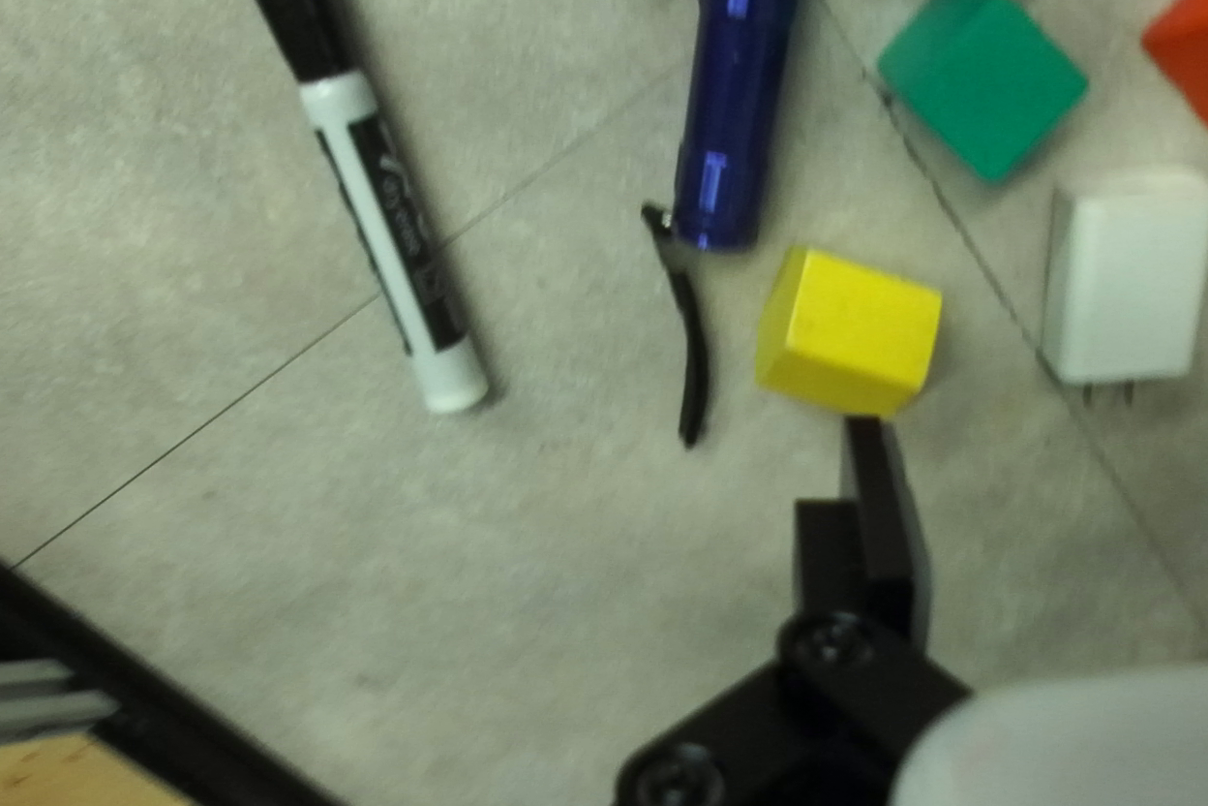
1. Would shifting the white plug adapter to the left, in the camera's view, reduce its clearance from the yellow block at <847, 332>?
Yes
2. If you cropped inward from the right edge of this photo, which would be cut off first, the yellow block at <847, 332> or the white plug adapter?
The white plug adapter
